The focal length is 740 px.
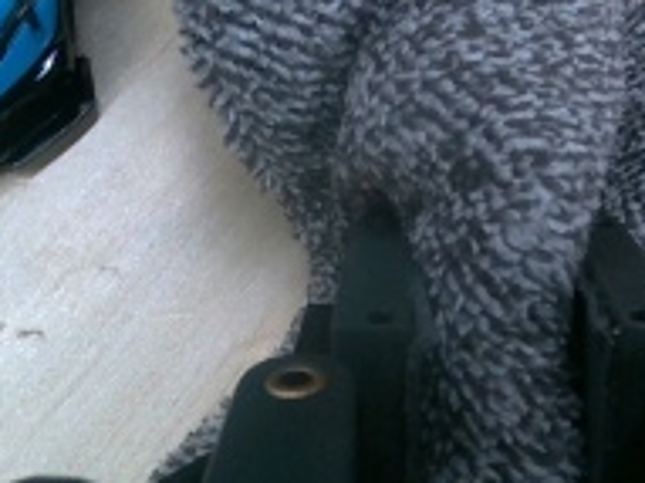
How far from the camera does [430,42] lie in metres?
0.079

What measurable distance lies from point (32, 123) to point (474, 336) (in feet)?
0.249

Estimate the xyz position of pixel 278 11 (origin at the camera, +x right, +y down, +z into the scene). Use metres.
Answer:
(-0.005, -0.026, 0.084)

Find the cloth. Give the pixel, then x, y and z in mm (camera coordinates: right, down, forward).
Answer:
[491,119], at (18, -13, 75)

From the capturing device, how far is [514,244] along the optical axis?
7.3cm

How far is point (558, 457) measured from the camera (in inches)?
2.88

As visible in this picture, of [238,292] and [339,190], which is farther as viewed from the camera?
[238,292]

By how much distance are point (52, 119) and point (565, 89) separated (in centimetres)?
7.8

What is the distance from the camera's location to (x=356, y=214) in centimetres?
8.9

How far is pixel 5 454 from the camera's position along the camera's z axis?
114 millimetres

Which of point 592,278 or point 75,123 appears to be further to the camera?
point 75,123

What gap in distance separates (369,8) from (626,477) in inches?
2.25

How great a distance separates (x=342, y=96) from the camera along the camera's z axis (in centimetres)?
8.7

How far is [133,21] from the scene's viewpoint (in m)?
0.132

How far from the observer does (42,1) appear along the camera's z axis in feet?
0.343

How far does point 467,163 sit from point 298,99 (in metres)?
0.023

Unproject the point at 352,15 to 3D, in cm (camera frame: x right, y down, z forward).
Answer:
(0.4, -2.6, 8.3)
